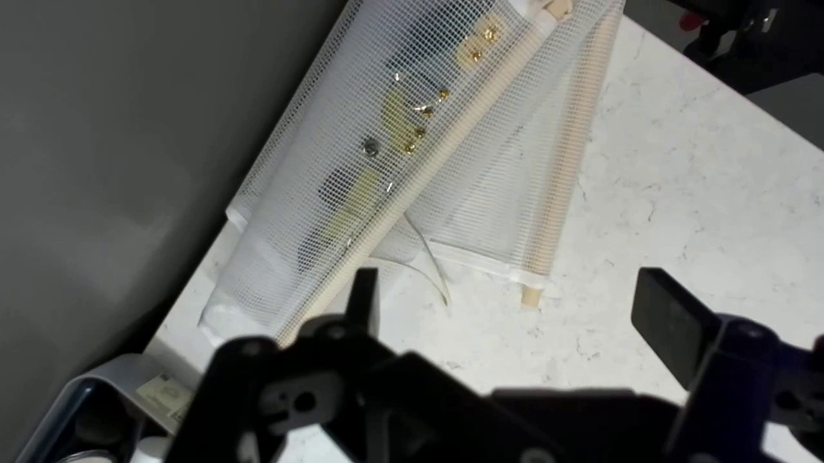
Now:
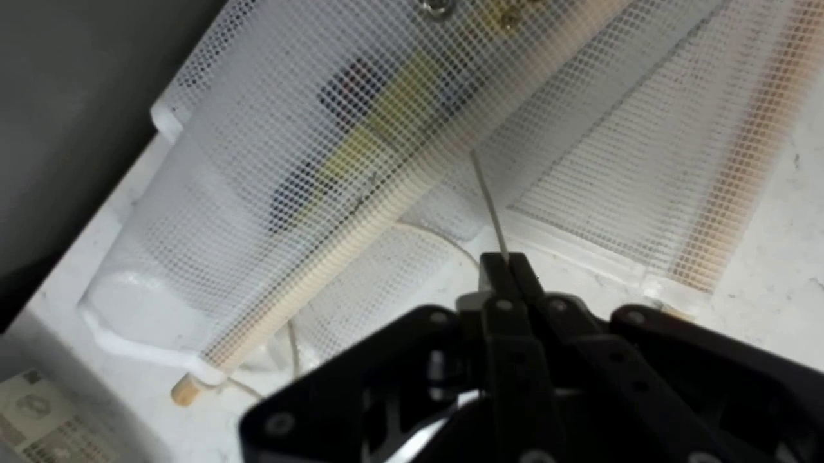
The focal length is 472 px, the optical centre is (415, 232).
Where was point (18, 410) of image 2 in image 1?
[162, 395]
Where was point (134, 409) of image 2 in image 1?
hidden
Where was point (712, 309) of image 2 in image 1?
[554, 284]
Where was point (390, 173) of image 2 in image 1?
[360, 231]
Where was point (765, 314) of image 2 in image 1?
[583, 283]
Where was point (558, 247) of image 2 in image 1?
[462, 259]
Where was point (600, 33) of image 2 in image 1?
[467, 139]
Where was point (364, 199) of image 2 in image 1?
[348, 247]
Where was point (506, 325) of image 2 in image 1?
on the gripper
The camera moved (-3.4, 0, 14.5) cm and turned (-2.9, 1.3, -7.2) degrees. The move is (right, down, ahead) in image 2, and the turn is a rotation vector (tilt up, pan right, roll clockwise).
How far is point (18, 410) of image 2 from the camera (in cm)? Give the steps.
Same point in image 1: (162, 395)
Lens distortion: small
Corrected for the turn = (162, 395) rotated by (2.9, -1.3, 7.2) degrees = (135, 337)
Disparity in x = 135 − 18 = 117 px
Pixels from centre = 135 − 415 = -280 px
Depth = (focal length × move right − pixels from centre × move ahead) / disparity = (472 × (-3.4) − (-280) × 14.5) / 117 = (-1604.8 − (-4060)) / 117 = 2455.2 / 117 = 21.0 cm
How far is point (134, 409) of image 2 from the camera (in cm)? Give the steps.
Same point in image 1: hidden, so can't triangulate
Depth by eye ≈ 23.1 cm
